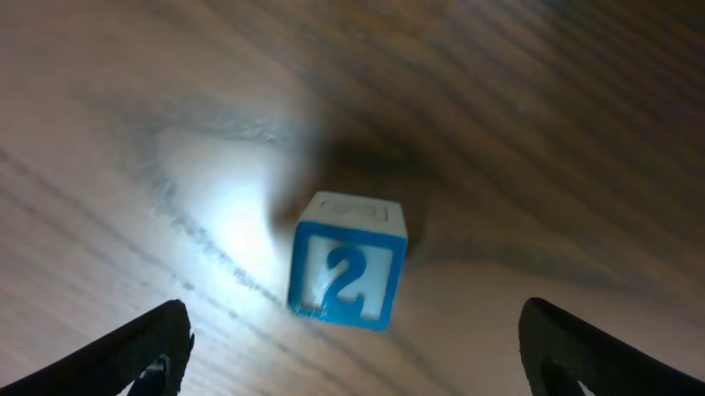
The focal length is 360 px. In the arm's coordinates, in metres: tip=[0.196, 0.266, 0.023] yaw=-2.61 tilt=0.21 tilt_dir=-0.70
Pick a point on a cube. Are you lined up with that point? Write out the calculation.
Cube: at (350, 229)
Spot straight below the gripper: (349, 317)
Offset right in the image ~ 0.000 m
Offset up in the image ~ 0.026 m
Image right, in the arm's axes = (cos(yaw), sin(yaw)) = (cos(-2.61), sin(-2.61)) = (-0.862, -0.507)
Image up, in the arm's axes = (-sin(yaw), cos(yaw)) = (0.507, -0.862)
Move = offset right * image right + offset up * image up = 0.000 * (-0.862, -0.507) + 0.026 * (0.507, -0.862) = (0.013, -0.022) m
New position = tip + move = (0.196, 0.266) + (0.013, -0.022) = (0.209, 0.244) m
Distance to move = sqrt(0.013**2 + (-0.022)**2) = 0.026 m
Lined up (within 0.02 m)? 0.026 >= 0.02, so no
